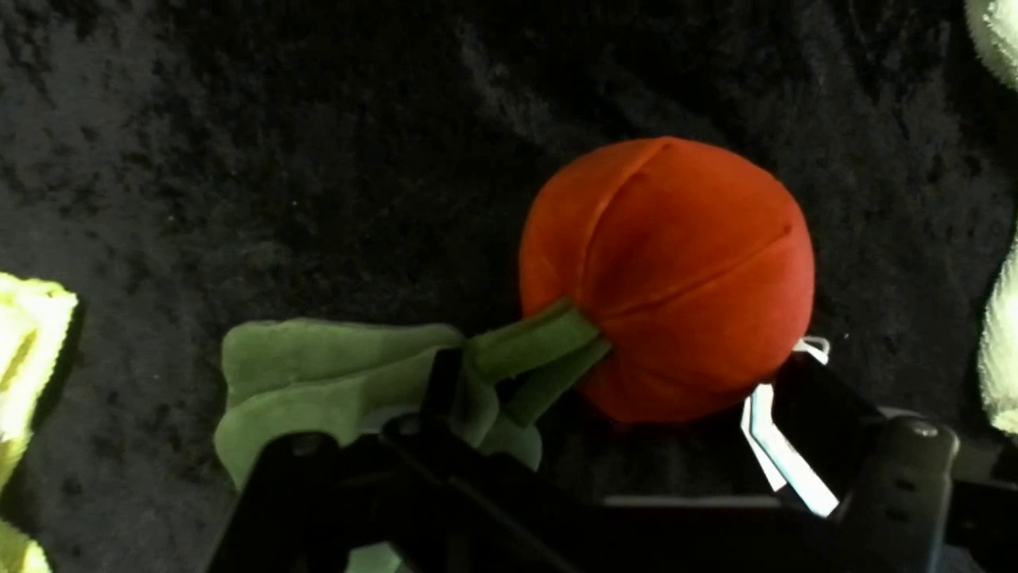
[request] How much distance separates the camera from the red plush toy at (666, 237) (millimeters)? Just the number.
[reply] 134
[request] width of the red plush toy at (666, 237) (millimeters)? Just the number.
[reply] 57
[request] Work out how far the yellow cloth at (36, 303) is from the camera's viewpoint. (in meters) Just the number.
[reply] 0.182
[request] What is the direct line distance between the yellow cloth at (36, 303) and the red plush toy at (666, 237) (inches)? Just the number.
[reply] 7.5
